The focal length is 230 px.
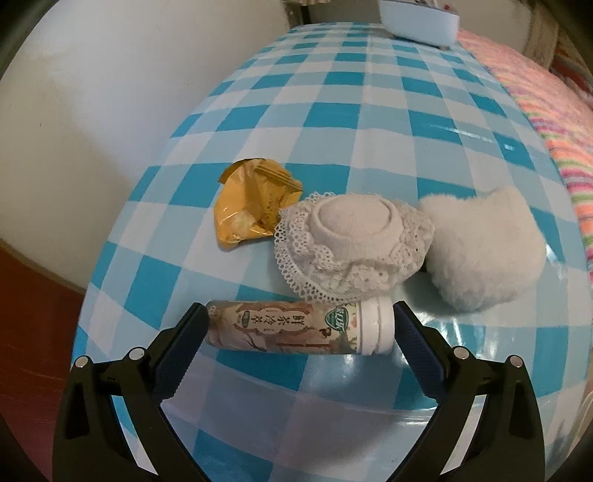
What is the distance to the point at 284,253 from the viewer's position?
4.73 inches

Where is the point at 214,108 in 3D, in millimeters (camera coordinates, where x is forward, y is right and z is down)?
(278, -124, -201)

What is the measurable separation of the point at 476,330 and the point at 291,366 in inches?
4.59

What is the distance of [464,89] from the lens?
0.697ft

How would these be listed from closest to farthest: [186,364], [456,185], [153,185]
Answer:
1. [186,364]
2. [456,185]
3. [153,185]

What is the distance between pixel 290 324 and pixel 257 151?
0.550ft

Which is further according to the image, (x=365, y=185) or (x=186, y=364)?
(x=365, y=185)

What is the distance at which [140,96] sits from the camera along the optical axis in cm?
33.5

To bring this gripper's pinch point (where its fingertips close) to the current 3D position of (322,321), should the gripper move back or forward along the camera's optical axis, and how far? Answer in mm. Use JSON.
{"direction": "back", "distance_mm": 30}

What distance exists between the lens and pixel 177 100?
0.444 m

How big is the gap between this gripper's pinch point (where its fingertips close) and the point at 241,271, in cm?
4.6

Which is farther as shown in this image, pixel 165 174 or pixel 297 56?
pixel 297 56

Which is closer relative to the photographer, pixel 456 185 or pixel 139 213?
pixel 456 185

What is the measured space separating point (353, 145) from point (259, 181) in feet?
0.354

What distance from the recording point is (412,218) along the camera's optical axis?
0.107 m

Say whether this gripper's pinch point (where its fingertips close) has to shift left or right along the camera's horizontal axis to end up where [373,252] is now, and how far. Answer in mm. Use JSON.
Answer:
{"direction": "right", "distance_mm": 34}

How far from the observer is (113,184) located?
1.127 ft

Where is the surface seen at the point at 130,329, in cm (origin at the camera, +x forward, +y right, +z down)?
(14.7, -14.4, 7.3)

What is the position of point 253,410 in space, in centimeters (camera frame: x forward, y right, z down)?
(10.8, -2.7, 10.0)

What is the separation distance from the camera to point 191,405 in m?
0.114

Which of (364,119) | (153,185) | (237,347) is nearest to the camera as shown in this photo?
(237,347)

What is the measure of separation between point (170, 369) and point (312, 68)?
0.403 m

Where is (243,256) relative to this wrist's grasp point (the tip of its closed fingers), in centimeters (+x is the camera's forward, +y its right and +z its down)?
(2.6, -3.8, -2.6)

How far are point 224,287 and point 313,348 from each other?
78 millimetres

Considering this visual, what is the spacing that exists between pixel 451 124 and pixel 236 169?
22.7 centimetres

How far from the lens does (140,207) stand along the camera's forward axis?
0.695ft

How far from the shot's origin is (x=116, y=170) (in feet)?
1.127
